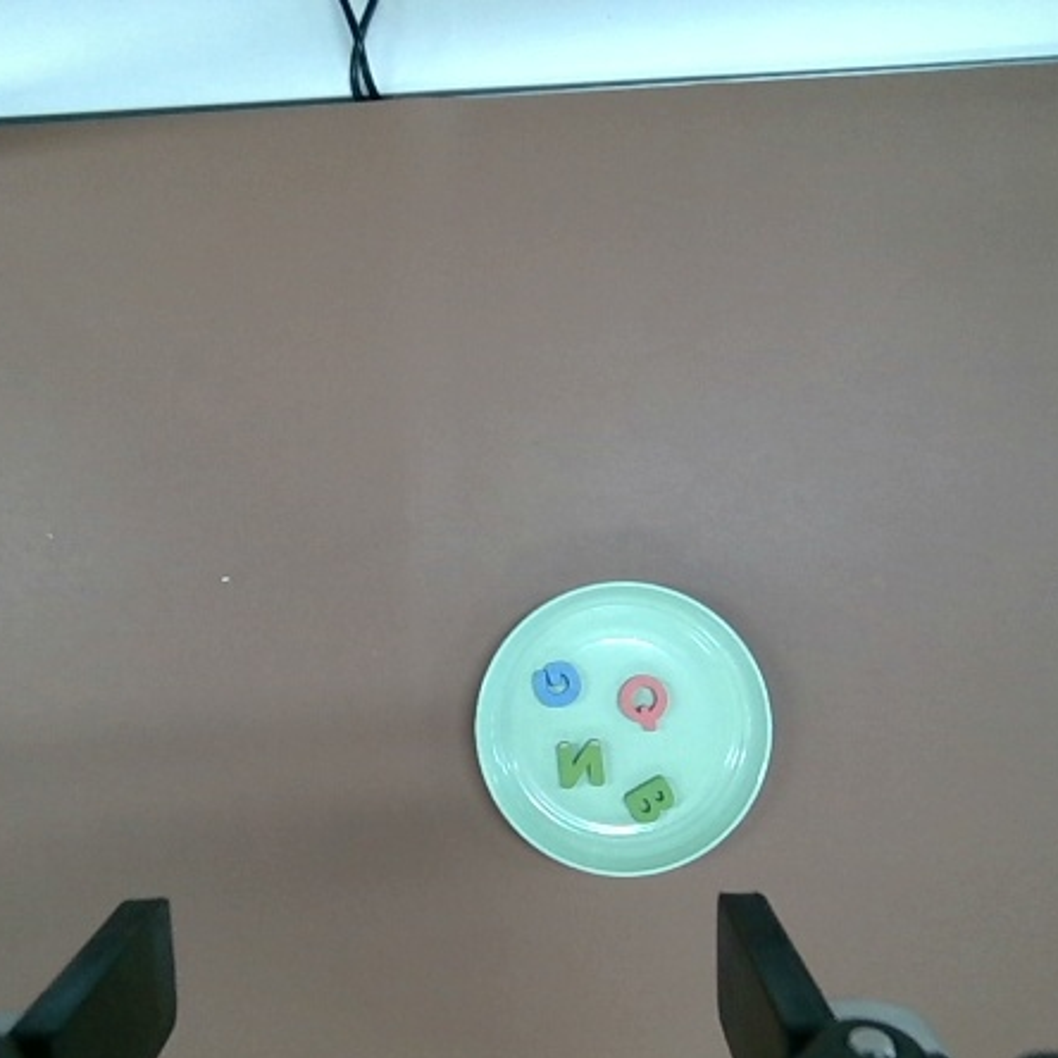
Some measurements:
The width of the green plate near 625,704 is 7.7 inches.
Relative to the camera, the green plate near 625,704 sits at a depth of 25.1 inches.
